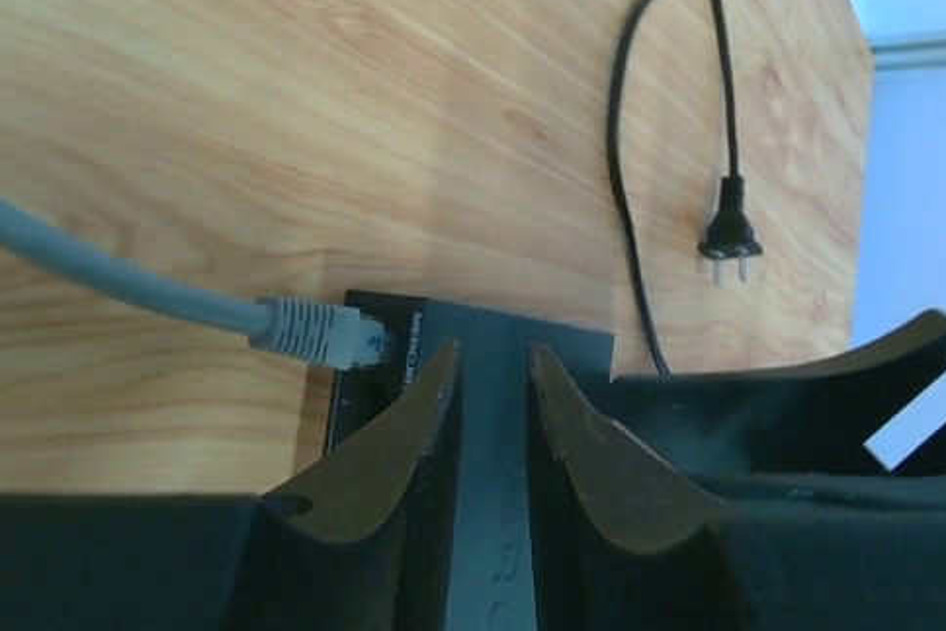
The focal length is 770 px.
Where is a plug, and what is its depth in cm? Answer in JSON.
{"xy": [730, 239], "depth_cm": 37.7}
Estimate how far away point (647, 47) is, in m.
0.321
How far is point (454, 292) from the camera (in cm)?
22.0
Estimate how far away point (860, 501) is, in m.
0.173
